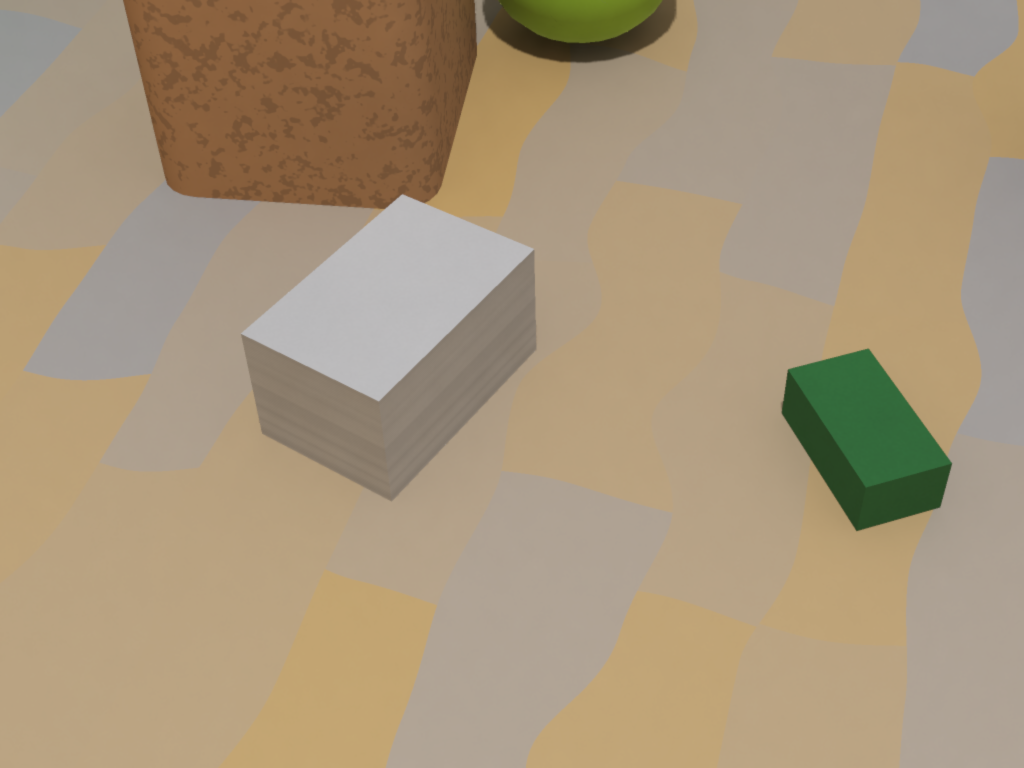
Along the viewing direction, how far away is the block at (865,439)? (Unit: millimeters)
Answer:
328
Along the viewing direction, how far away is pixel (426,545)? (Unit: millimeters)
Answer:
329
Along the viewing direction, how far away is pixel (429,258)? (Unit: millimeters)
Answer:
348
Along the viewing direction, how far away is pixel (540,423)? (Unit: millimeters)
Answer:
354
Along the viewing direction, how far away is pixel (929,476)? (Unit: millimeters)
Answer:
323
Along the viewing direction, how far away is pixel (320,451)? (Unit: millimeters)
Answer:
343
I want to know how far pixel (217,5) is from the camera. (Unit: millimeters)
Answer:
374
